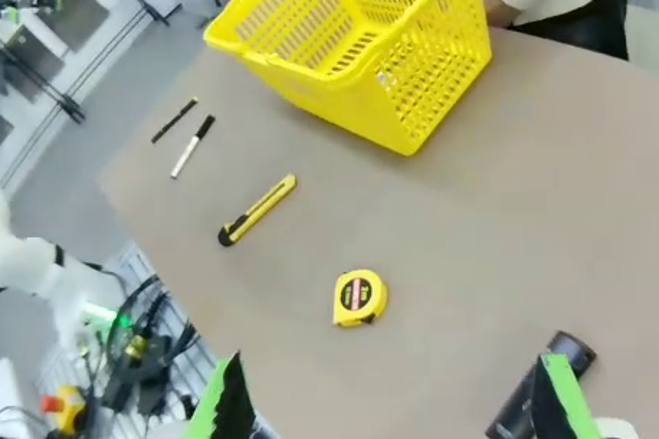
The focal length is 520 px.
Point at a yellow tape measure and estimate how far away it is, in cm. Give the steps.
Pixel: (360, 300)
Opposite edges: (359, 269), (359, 324)
Size in pixels = 324 - 269 = 55 px
Physical size ≈ 6.2 cm
Depth = focal length * physical size / size in pixels = 520 * 6.2 / 55 = 58.6 cm
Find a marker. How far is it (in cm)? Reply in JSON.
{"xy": [209, 120], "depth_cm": 92.6}
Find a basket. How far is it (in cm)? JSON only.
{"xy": [363, 22], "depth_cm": 83.7}
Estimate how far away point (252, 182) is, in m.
0.782
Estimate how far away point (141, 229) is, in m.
0.860
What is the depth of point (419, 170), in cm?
64.5
